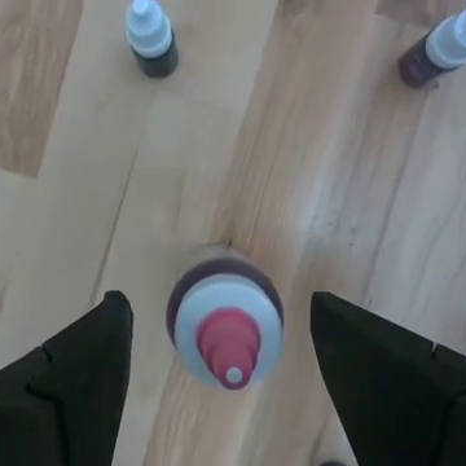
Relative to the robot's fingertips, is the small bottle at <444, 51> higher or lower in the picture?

The small bottle at <444, 51> is higher in the picture.

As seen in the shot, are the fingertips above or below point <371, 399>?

The fingertips appear above point <371, 399> in the shot.

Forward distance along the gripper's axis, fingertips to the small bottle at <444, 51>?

Something like 3.1 in.

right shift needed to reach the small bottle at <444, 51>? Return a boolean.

true

